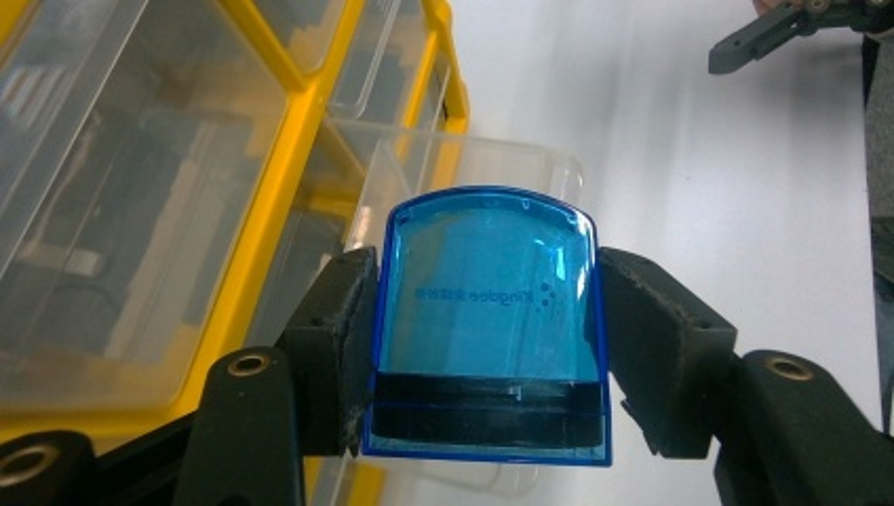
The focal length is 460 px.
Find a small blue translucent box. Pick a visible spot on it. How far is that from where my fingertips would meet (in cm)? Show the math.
Where the fingertips would meet: at (486, 283), depth ≈ 11.4 cm
Small blue translucent box: at (492, 378), depth ≈ 8.1 cm
Forward = object depth - fingertip depth = 8.1 - 11.4 = -3.3 cm
Right of the fingertips ≈ -0.2 cm
Down from the fingertips ≈ 1.5 cm
Total distance = √(forward² + right² + down²) = √((-3.3)² + (-0.2)² + 1.5²) = 3.6 cm
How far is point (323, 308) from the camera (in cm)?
7.4
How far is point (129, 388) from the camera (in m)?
0.127
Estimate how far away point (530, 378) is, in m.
0.080
